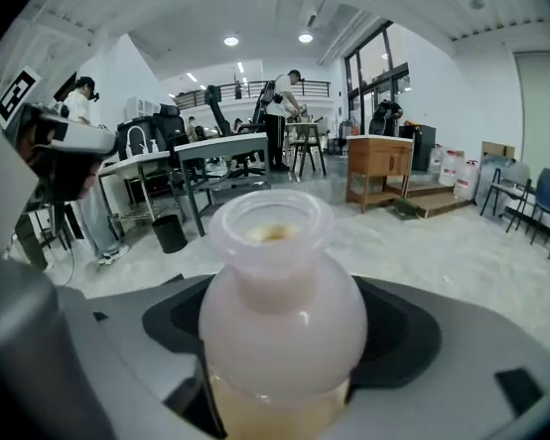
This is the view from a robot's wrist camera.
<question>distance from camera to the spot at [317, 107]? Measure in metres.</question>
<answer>5.583</answer>
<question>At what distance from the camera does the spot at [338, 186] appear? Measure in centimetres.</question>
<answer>159.1</answer>
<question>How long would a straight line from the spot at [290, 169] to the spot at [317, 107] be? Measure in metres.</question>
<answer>5.639</answer>
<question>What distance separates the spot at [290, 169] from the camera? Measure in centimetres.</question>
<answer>234.1</answer>
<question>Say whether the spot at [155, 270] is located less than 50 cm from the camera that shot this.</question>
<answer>No.</answer>
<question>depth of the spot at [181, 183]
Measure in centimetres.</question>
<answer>171.8</answer>
